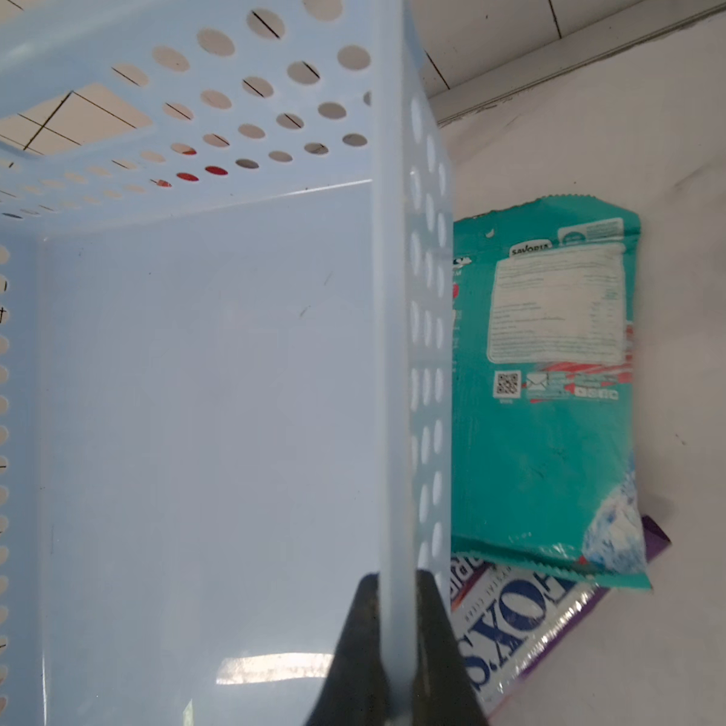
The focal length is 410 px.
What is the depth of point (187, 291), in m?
0.16
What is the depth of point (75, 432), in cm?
17.6
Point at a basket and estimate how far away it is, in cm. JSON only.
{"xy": [144, 351], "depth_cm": 16.7}
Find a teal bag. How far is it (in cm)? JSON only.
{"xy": [543, 263], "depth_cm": 21.4}
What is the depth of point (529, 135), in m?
0.23
